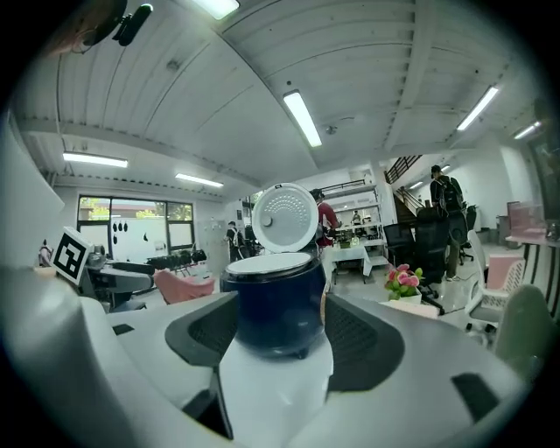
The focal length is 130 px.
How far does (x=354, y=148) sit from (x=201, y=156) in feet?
11.217

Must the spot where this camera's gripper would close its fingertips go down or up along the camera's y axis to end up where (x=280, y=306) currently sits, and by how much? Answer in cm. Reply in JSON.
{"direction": "down", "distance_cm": 9.6}

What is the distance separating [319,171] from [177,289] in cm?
380.1

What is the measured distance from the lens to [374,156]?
8.716 ft

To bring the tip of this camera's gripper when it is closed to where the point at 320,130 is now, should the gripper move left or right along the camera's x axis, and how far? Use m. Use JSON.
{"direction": "right", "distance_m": 0.748}

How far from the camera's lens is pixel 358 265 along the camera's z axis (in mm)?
2188

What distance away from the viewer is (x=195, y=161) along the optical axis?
2230 mm

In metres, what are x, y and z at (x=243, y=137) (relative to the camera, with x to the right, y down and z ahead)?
(-0.637, -1.572, 2.002)

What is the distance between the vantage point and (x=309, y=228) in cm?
45.4

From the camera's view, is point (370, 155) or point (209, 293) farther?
point (370, 155)

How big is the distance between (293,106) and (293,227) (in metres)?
1.589

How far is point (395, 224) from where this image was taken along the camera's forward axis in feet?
5.938

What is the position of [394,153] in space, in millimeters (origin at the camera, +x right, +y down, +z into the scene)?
(2841, -1849, 2416)

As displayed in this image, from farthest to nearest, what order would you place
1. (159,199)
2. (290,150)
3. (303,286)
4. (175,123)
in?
(159,199), (290,150), (175,123), (303,286)

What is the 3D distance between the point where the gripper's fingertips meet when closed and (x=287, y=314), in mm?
166

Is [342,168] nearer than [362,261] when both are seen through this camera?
No

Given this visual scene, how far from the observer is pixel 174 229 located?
3.394m

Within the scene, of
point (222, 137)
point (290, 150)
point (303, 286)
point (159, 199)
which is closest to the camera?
point (303, 286)

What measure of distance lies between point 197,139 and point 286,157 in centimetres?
189.0

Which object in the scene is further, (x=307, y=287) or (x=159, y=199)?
(x=159, y=199)

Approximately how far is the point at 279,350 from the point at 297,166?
3.643 meters

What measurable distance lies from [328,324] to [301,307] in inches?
6.80

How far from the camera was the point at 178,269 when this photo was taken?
2541 millimetres

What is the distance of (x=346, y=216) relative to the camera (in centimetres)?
322.7

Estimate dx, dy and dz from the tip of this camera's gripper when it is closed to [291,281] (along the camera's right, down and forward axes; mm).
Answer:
(29, 48, 130)

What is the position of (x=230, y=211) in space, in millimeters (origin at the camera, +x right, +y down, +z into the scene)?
(-1950, -642, 4981)

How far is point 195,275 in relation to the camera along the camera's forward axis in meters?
2.965
